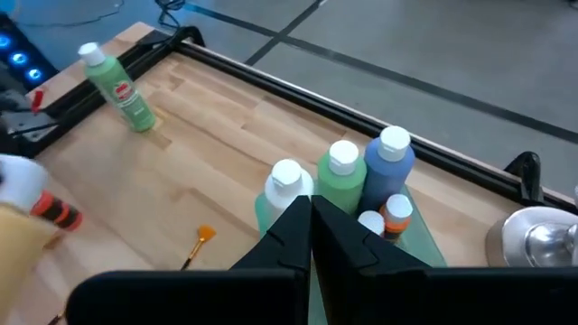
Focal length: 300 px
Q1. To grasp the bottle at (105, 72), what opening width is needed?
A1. about 5.0 centimetres

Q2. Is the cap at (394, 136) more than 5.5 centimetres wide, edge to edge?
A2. no

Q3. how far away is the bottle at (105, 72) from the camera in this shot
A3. about 43.5 centimetres

